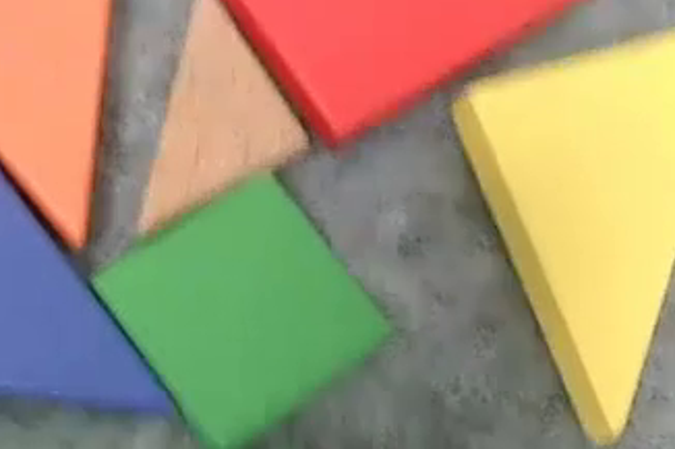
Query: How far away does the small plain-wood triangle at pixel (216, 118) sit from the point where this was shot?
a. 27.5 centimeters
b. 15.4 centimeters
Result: b
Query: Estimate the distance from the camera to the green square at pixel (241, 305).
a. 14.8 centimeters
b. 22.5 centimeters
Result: a
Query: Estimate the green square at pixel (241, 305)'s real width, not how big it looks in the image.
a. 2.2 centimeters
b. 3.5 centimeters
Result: b
